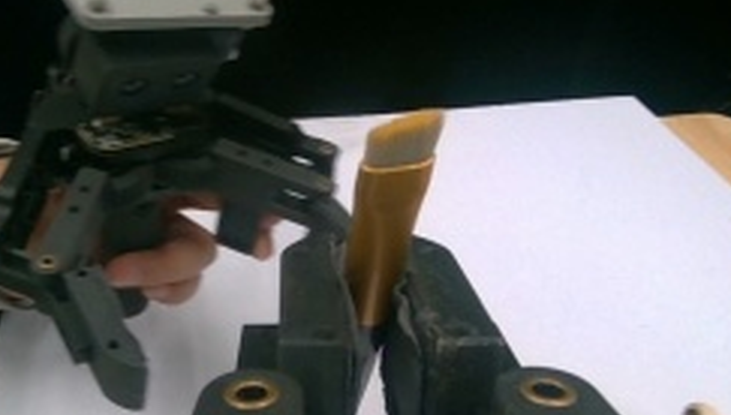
Input: Out of the spot at pixel [115, 22] and the spot at pixel [392, 10], which one is the farther away?
Output: The spot at pixel [392, 10]
Input: ok so the spot at pixel [172, 386] and the spot at pixel [684, 190], which one is further away from the camera in this shot
Output: The spot at pixel [684, 190]
Input: Tell me the distance between the spot at pixel [630, 151] and the spot at pixel [392, 10].
Output: 597 millimetres
